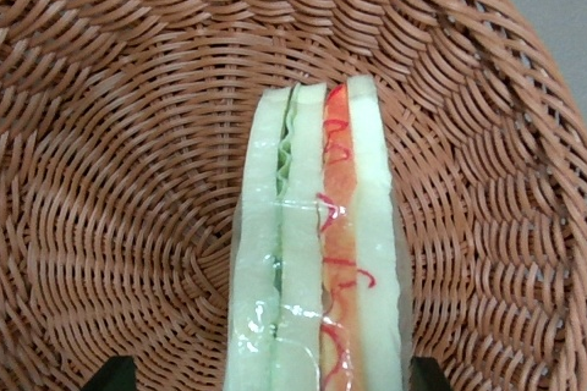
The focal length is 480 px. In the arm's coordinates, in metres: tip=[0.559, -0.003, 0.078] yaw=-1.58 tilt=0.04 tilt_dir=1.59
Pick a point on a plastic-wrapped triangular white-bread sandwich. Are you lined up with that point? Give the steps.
Plastic-wrapped triangular white-bread sandwich: at (316, 304)
Spot straight below the gripper: (277, 364)
Gap right in the picture ≈ 0.015 m
Gap up in the picture ≈ 0.031 m
Picture right, in the arm's axes = (cos(yaw), sin(yaw)) = (cos(-1.58), sin(-1.58)) = (-0.009, -1.000)
Picture up, in the arm's axes = (-sin(yaw), cos(yaw)) = (1.000, -0.009)
Move = gap right × picture right + gap up × picture up = 0.015 × (-0.009, -1.000) + 0.031 × (1.000, -0.009) = (0.031, -0.015) m
New position = tip + move = (0.559, -0.003) + (0.031, -0.015) = (0.590, -0.018) m
Distance to move = √(0.031² + (-0.015)²) = 0.034 m
Lined up (within 0.02 m)? 0.034 ≥ 0.02, so no
